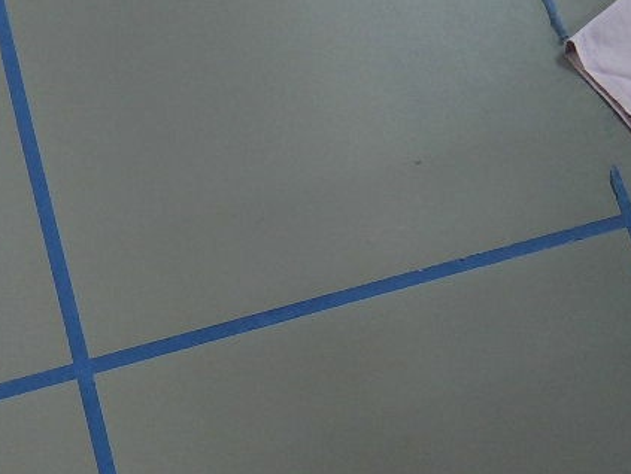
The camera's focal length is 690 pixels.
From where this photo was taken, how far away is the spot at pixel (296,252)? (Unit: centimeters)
Depth: 47.7 centimeters.
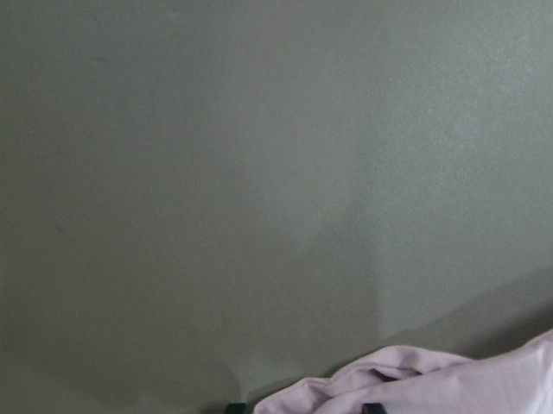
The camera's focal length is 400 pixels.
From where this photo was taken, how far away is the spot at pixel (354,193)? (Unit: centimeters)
Depth: 16.8 centimeters.
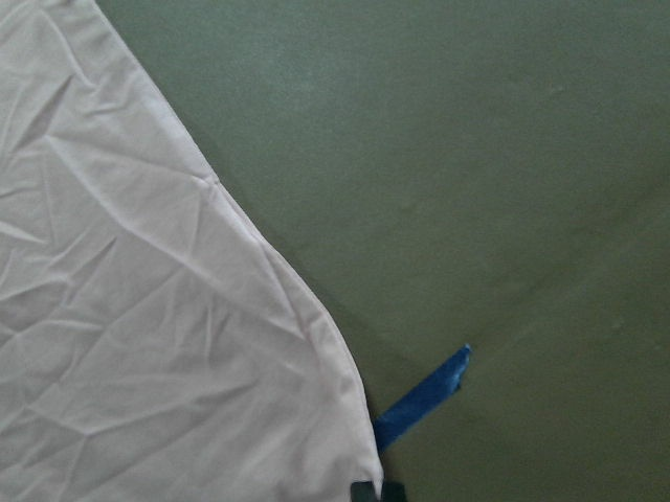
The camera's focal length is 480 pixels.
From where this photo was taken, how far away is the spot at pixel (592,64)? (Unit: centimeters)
Depth: 18.8 centimeters.
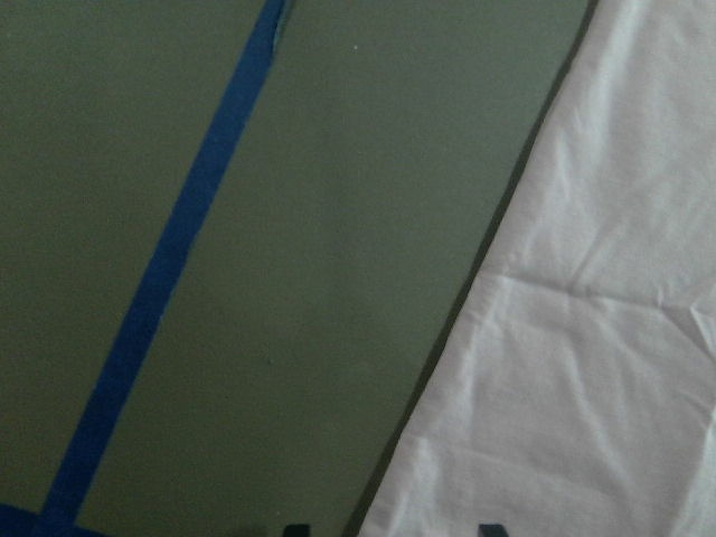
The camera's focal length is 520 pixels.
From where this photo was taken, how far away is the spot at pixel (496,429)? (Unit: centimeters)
Depth: 17.8 centimeters.
